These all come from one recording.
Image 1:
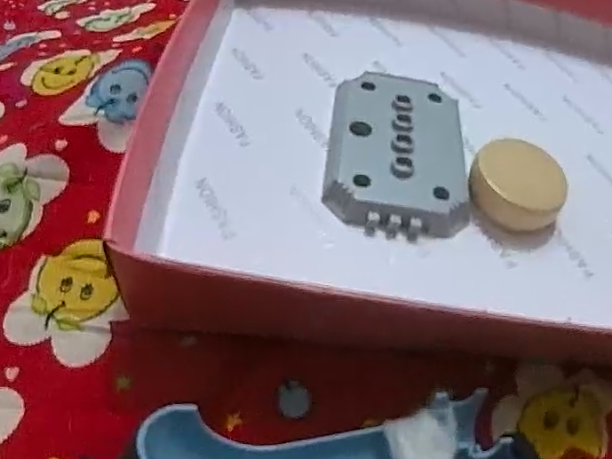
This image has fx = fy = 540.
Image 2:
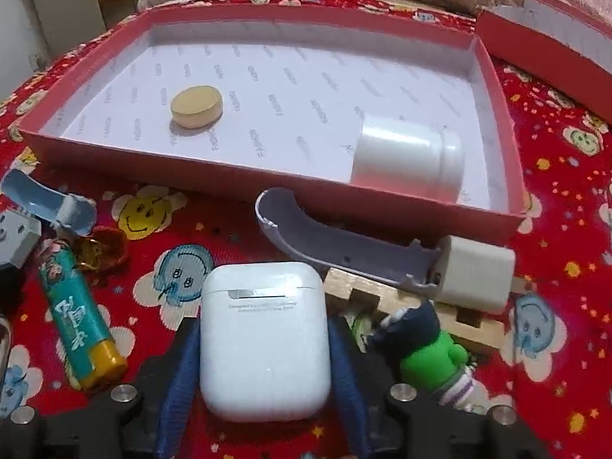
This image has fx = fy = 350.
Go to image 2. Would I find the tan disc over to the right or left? left
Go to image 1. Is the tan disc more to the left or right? right
